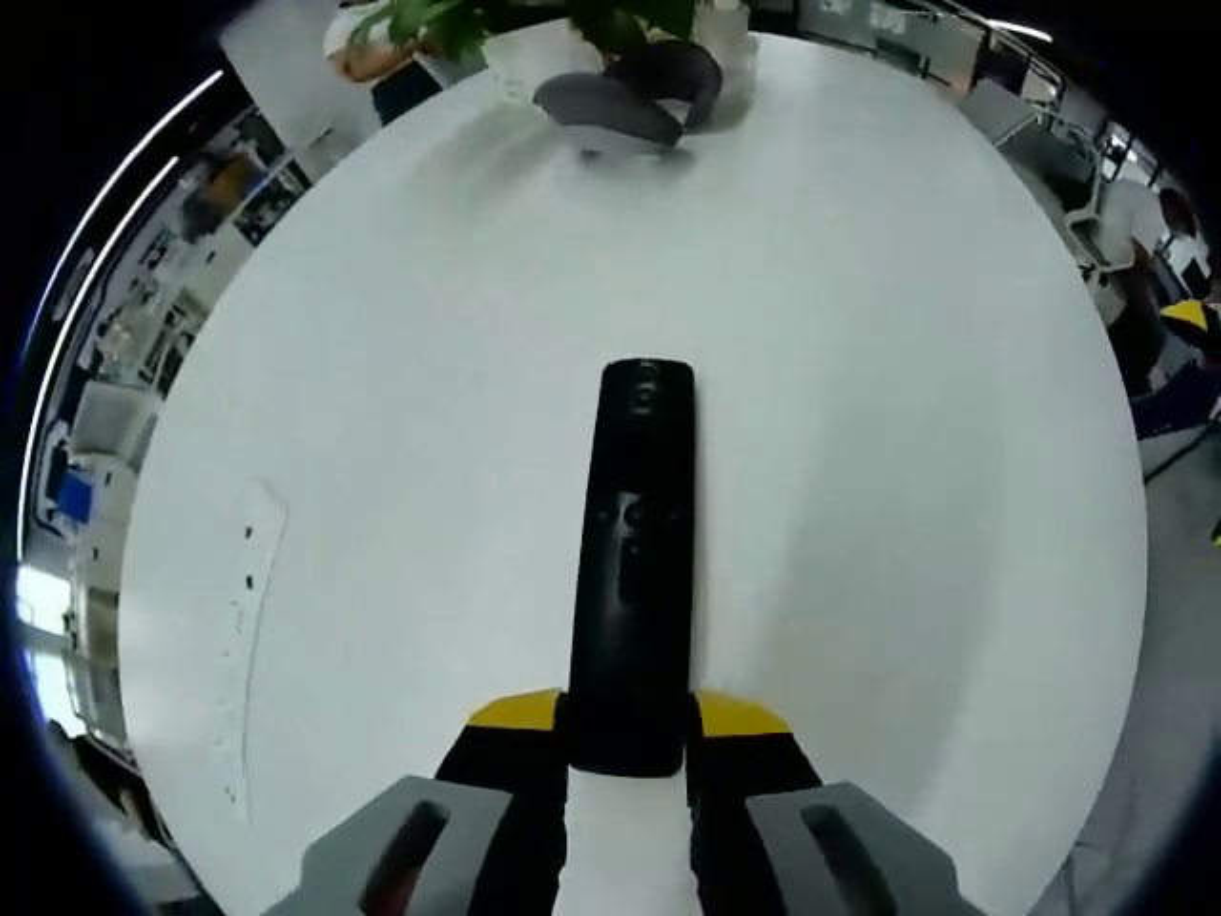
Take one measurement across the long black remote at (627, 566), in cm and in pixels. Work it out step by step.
Physical size: about 3.5 cm
Edge pixels: (580, 561), (690, 573)
Size in pixels = sqrt((690 - 580)^2 + (573 - 561)^2) = 111 px
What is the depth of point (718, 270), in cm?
18.7
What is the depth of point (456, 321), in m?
0.199
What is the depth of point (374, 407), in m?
0.190
